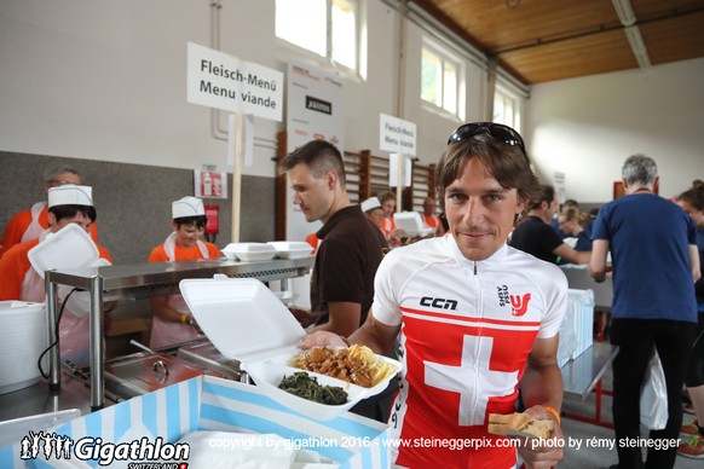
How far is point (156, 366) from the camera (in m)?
1.42
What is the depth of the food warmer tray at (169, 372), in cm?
139.2
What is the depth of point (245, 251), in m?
1.83
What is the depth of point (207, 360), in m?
1.48
